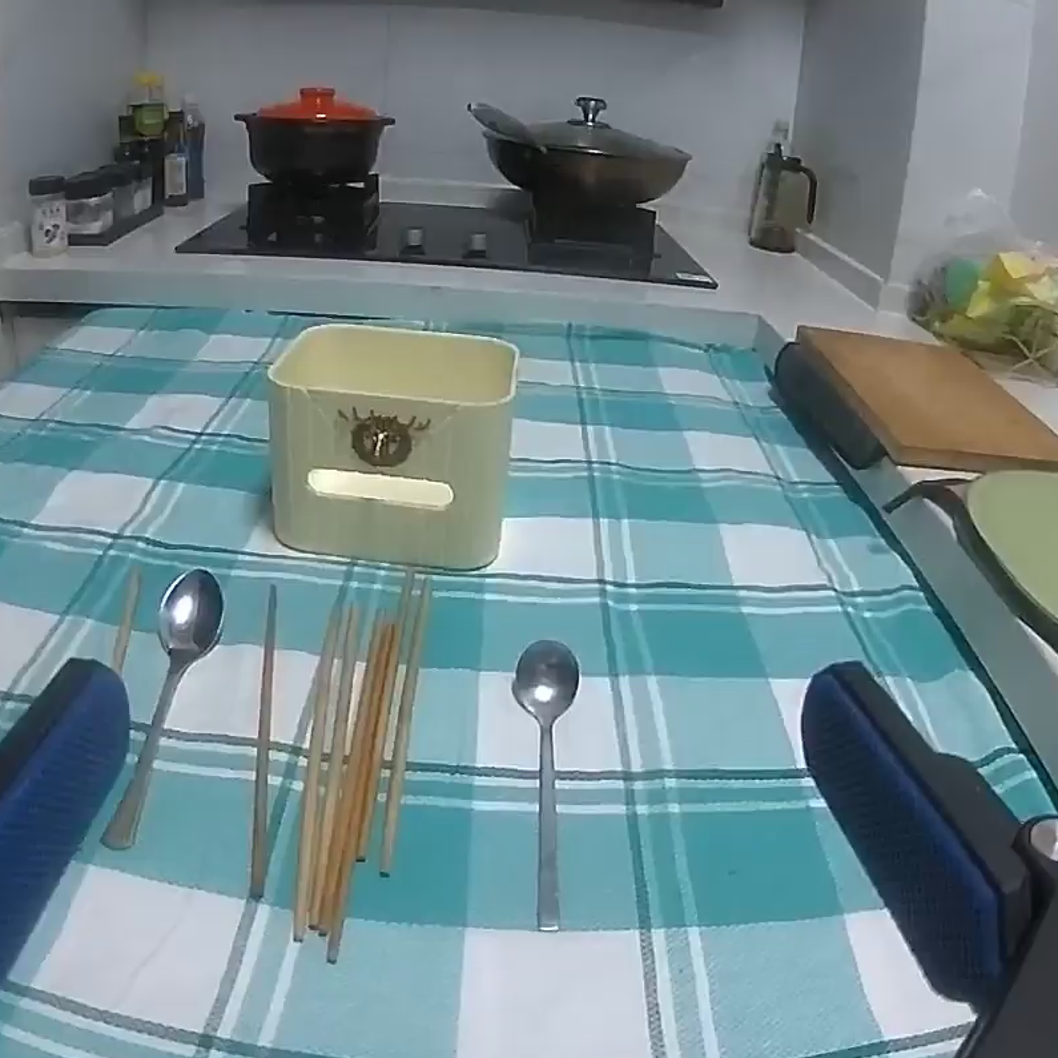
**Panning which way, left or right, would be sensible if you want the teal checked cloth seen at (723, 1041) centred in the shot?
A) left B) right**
B) right

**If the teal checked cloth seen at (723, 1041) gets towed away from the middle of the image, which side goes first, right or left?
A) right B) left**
A) right

